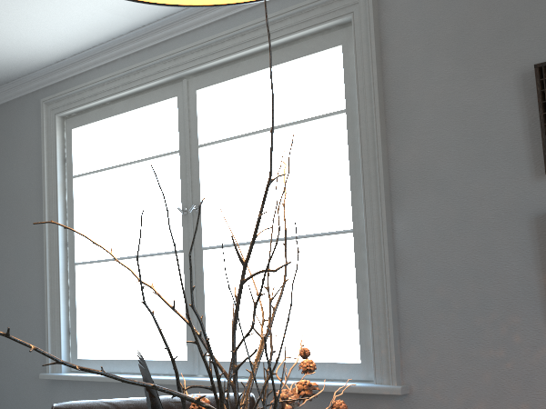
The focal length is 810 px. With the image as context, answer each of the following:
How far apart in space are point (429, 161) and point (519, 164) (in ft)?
1.28

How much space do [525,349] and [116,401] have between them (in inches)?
62.0

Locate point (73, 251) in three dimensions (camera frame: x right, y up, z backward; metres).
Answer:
(-1.27, -0.30, -5.06)

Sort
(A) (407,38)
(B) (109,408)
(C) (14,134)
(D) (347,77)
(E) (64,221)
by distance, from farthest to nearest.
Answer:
(C) (14,134), (E) (64,221), (D) (347,77), (A) (407,38), (B) (109,408)

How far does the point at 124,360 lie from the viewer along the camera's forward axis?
4668mm

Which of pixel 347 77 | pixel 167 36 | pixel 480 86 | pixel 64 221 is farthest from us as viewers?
pixel 64 221

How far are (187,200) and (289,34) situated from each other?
108 cm

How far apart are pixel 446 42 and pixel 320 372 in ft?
5.16

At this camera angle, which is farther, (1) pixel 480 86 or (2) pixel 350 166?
(2) pixel 350 166

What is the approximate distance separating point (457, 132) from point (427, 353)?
92cm

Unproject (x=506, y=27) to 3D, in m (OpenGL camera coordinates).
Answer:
(0.91, 0.69, -3.24)

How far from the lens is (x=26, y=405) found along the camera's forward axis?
5.22m

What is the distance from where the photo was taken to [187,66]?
14.4 ft

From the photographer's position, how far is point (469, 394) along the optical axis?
3.23 meters

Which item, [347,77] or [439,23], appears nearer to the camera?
[439,23]

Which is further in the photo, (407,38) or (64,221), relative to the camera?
(64,221)

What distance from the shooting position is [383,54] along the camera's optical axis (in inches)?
142

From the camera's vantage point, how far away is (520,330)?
3.11 meters

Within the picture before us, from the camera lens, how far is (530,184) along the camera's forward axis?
313cm

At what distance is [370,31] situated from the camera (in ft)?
11.8

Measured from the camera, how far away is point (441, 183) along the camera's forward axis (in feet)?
11.1

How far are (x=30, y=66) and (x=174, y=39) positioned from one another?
1196mm

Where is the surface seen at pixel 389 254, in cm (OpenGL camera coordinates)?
(49, -21, -347)
